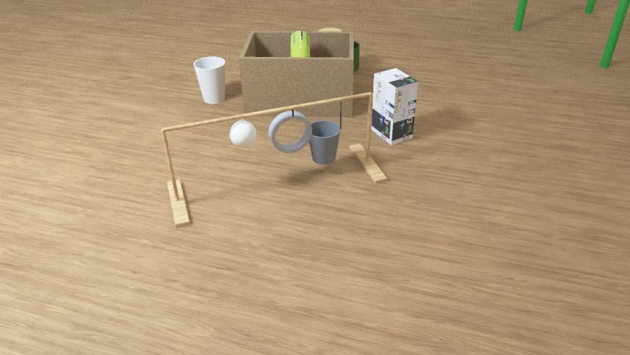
Judging by eye, the surface at x=405, y=75 is 4.3 feet from the camera.
Comparing the ball at x=242, y=134 with the box at x=394, y=106, the nearer to the camera is the ball.
The surface at x=211, y=59 lies at roughly 5.1 feet from the camera.
Seen from the camera, the cup at x=326, y=144 lies at a depth of 3.9 feet.
The distance from the camera to the surface at x=159, y=9 comes out to 7.4 feet.
Between the surface at x=318, y=102 and the surface at x=320, y=62, the one more in the foreground is the surface at x=318, y=102.
